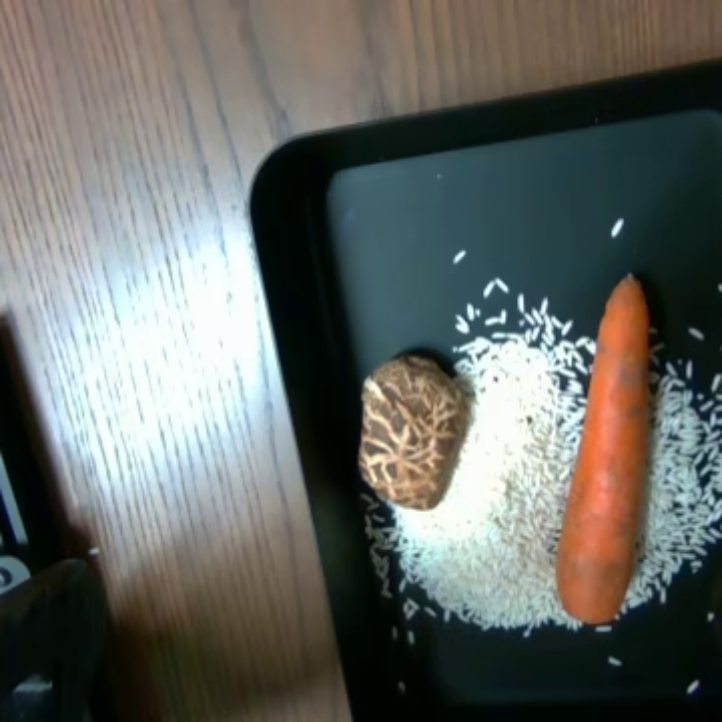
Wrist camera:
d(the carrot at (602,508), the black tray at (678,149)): 13.7 cm
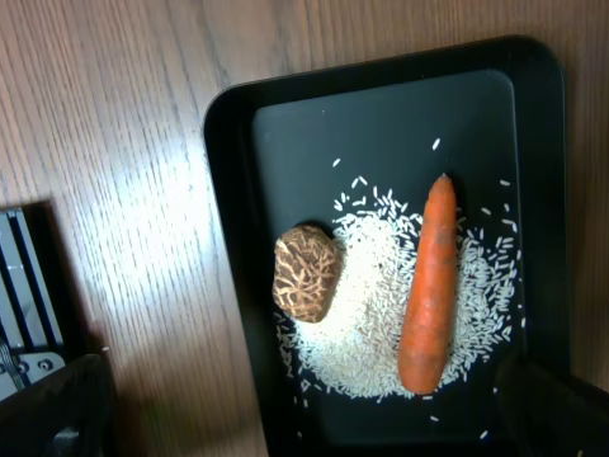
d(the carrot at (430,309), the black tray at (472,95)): 12.8 cm
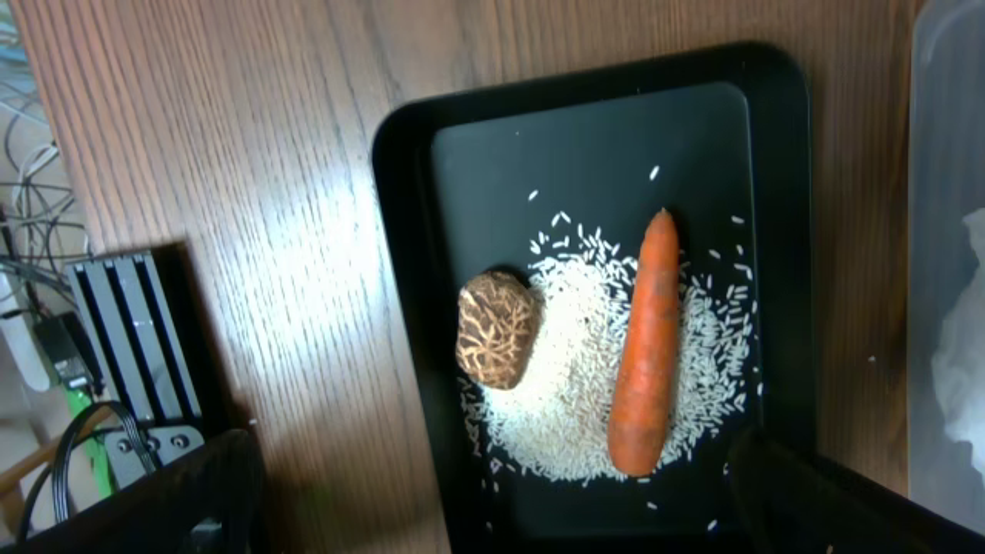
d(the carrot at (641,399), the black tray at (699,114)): 14.1 cm
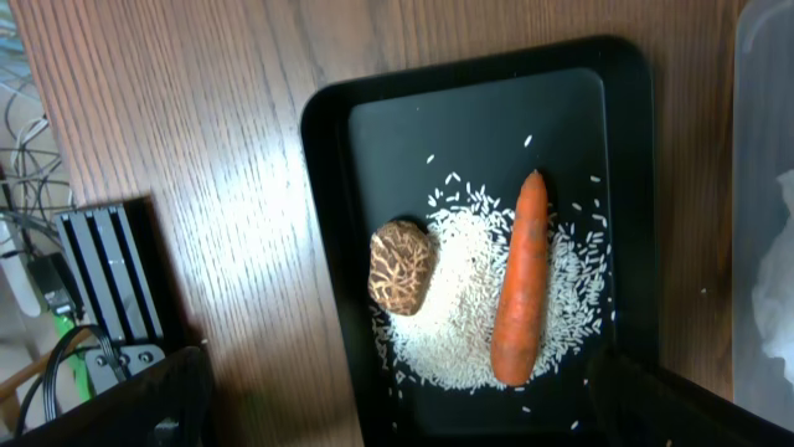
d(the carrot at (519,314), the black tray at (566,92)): 13.6 cm
